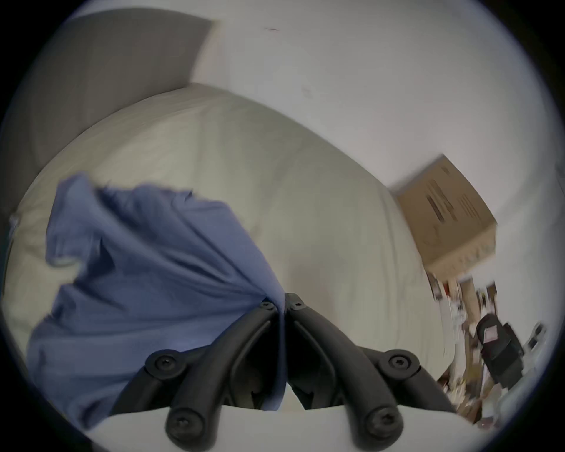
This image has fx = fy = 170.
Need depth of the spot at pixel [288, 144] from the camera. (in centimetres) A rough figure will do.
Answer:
55 cm.
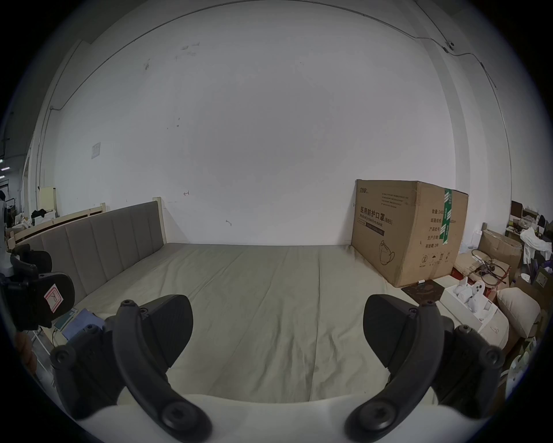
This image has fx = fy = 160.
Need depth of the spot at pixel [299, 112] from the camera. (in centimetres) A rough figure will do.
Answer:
96 cm.
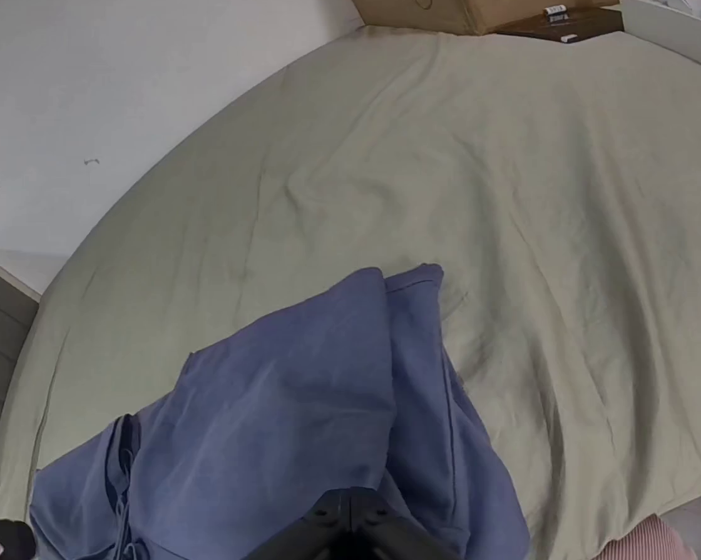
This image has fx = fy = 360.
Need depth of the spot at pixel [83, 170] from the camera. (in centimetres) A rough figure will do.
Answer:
92 cm.
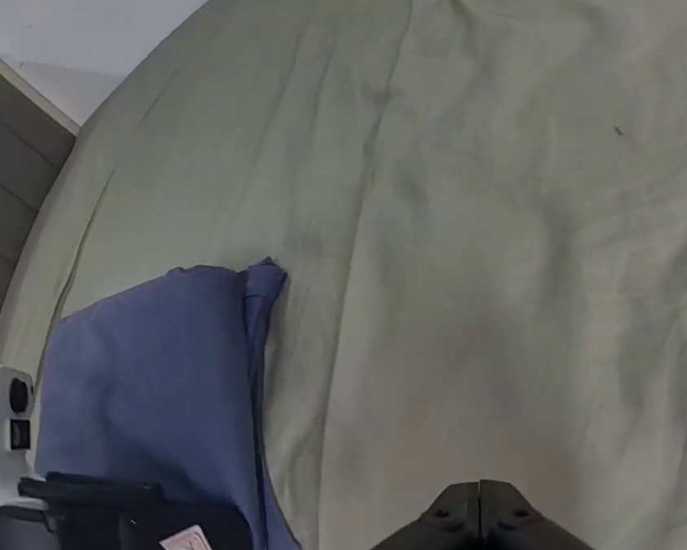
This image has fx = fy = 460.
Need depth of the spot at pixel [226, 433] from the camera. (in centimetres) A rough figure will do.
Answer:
21 cm.
